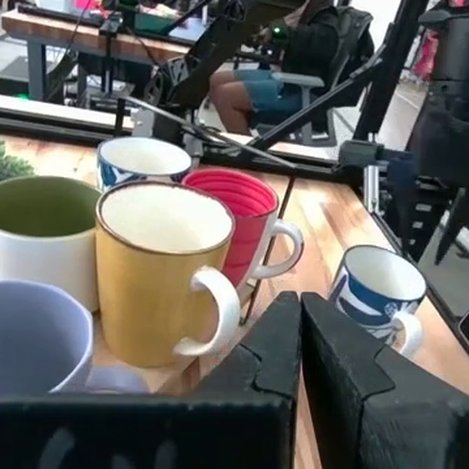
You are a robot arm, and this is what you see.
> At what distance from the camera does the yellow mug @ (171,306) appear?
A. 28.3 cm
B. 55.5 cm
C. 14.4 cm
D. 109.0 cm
A
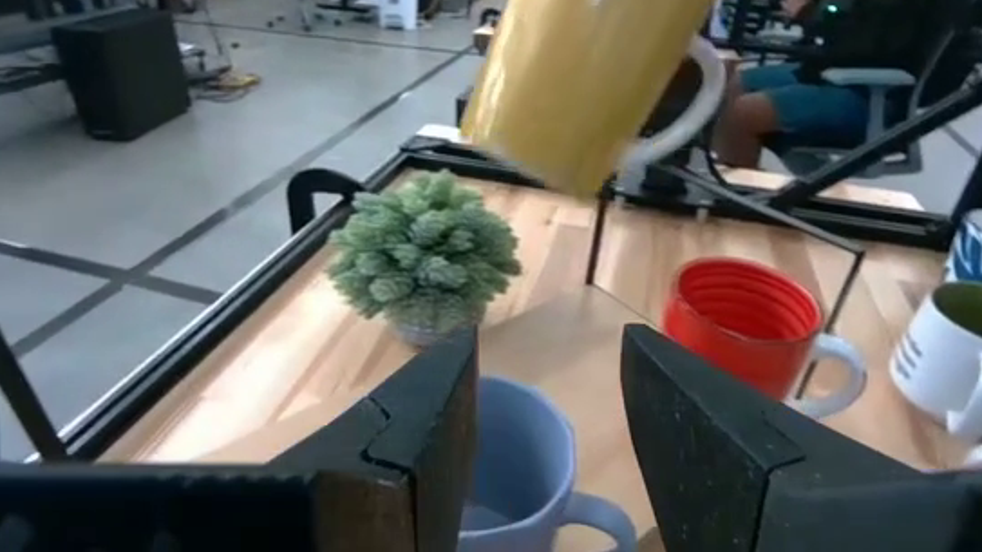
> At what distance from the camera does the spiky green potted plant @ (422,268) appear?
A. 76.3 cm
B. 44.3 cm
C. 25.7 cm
B
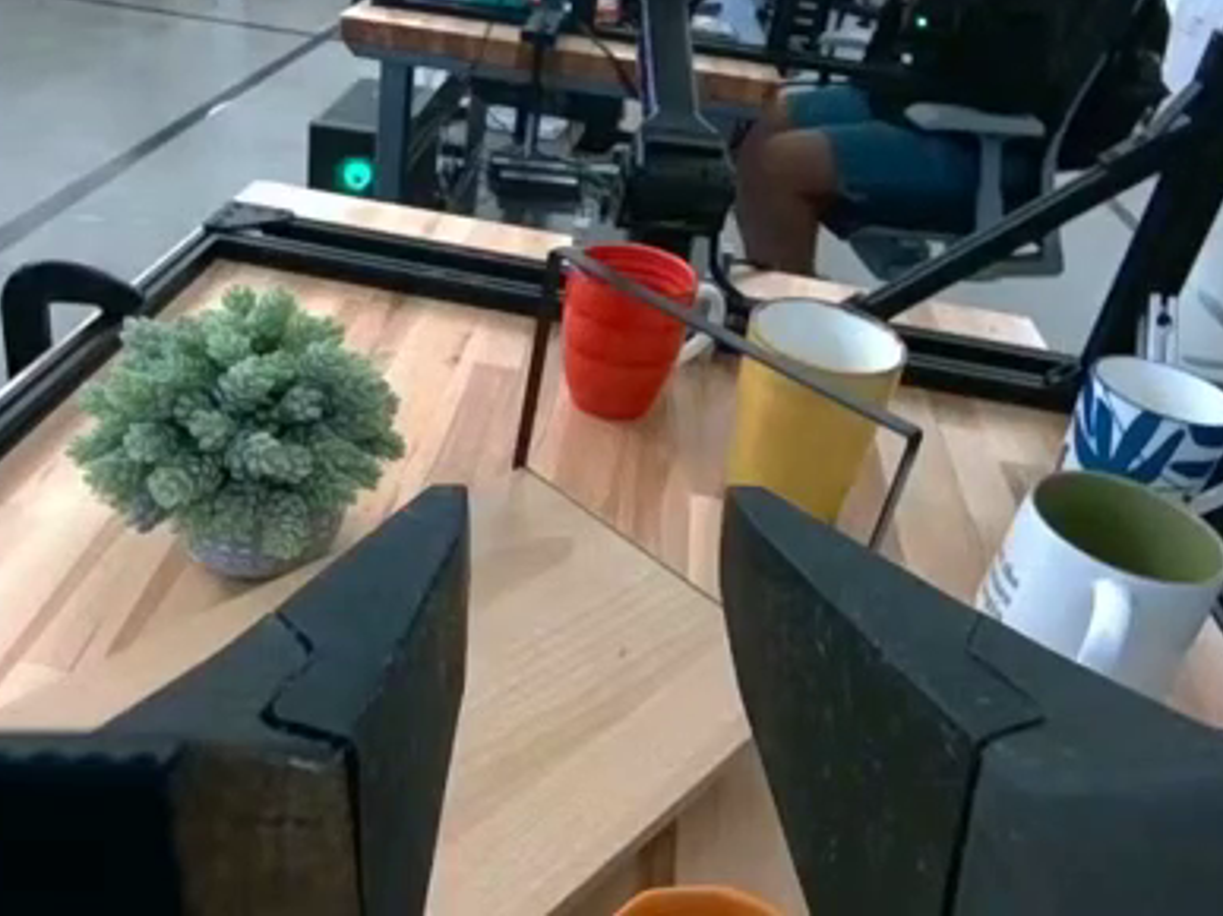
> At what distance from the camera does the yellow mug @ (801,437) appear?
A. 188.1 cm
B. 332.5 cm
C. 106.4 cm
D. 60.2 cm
D
